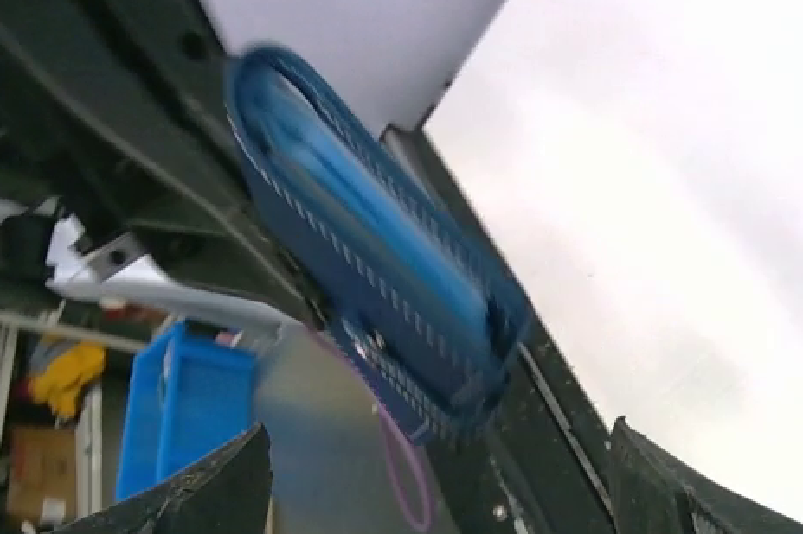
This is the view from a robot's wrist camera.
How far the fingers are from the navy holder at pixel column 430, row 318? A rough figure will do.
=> Around 4 centimeters, I'd say.
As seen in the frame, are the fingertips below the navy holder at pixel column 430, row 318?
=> Yes.
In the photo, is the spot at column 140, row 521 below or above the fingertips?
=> The spot at column 140, row 521 appears below the fingertips in the photo.
